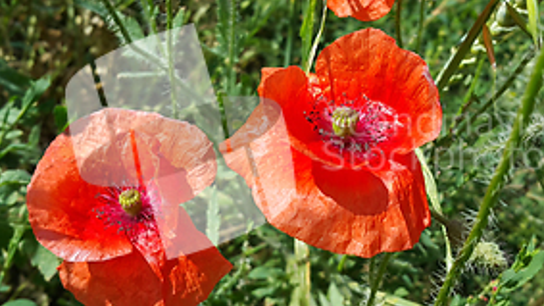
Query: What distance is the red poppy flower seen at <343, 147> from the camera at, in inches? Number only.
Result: 8.3
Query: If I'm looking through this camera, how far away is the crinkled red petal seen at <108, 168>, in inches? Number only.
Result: 8.2
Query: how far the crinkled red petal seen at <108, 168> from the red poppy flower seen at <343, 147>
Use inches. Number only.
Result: 2.7
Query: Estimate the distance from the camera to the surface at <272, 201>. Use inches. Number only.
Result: 7.4
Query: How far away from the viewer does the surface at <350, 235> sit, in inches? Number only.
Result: 7.2
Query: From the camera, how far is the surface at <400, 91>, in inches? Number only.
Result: 8.3
